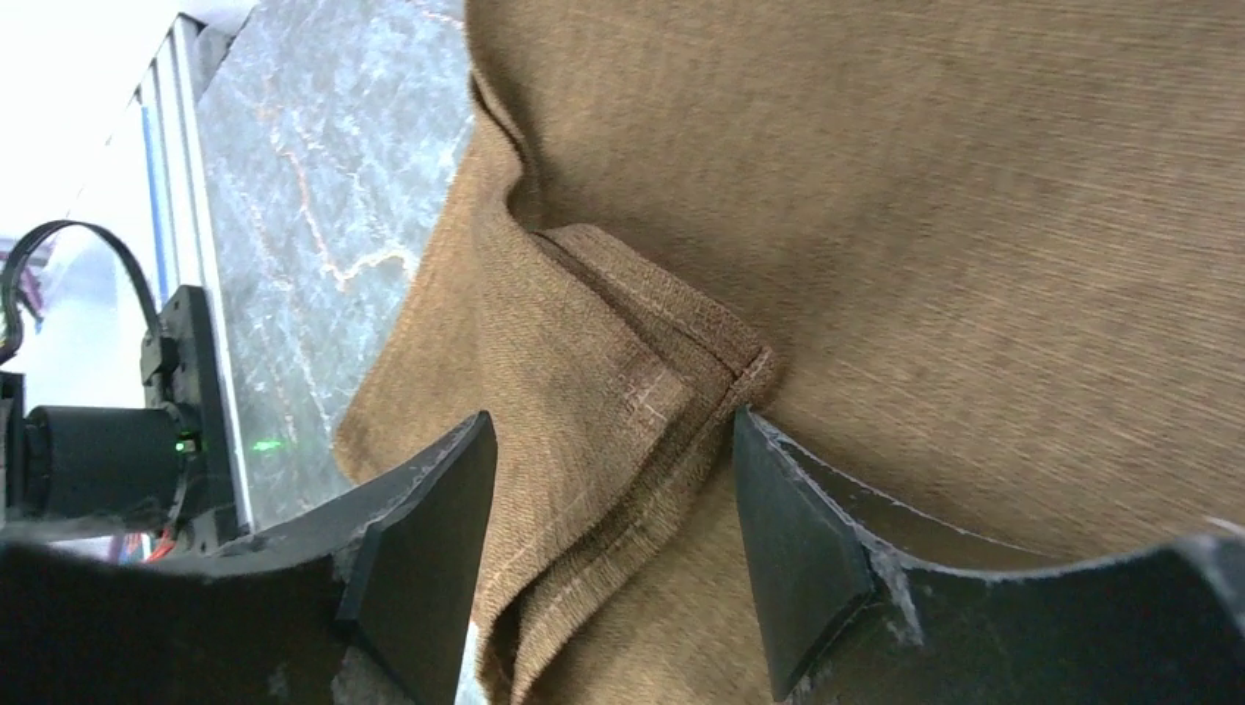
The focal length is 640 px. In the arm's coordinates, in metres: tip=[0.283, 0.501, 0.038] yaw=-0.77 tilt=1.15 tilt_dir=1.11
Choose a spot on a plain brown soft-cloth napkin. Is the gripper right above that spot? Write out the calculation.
Plain brown soft-cloth napkin: at (931, 176)
Going straight down, the gripper lands at: (612, 426)
Gap right in the image: about 0.069 m
Gap up in the image: about 0.053 m
Image right, in the arm's axes = (cos(yaw), sin(yaw)) = (cos(-0.77), sin(-0.77)) = (0.718, -0.696)
Image up, in the arm's axes = (-sin(yaw), cos(yaw)) = (0.696, 0.718)
Move = gap right * image right + gap up * image up = 0.069 * (0.718, -0.696) + 0.053 * (0.696, 0.718) = (0.086, -0.010) m
New position = tip + move = (0.283, 0.501) + (0.086, -0.010) = (0.369, 0.491) m
Distance to move = sqrt(0.086^2 + (-0.010)^2) = 0.087 m
Lined up (within 0.02 m)? 0.087 >= 0.02, so no
